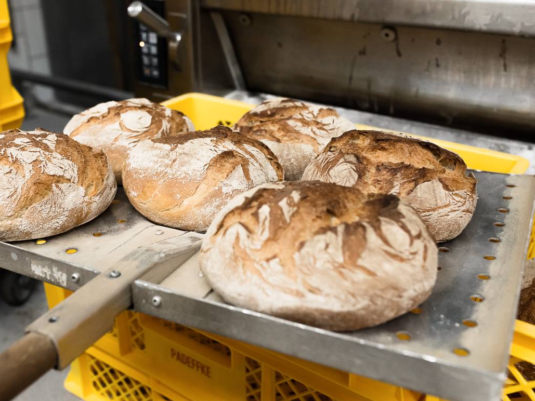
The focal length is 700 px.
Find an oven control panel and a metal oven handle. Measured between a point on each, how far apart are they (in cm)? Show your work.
Oven control panel: pixel (151, 50), depth ≈ 138.6 cm
Metal oven handle: pixel (158, 29), depth ≈ 128.0 cm
Gap in the image plane ≈ 3.0 cm
Depth gap = 138.6 - 128.0 = 10.6 cm
Straight-line distance = √(gap in the image plane² + depth gap²) = √(3.0² + 10.6²) = 11.0 cm
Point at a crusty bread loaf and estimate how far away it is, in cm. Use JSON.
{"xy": [321, 254], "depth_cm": 69.6}
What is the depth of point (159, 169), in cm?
86.9
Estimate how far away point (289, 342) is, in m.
0.681
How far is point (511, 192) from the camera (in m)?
0.930
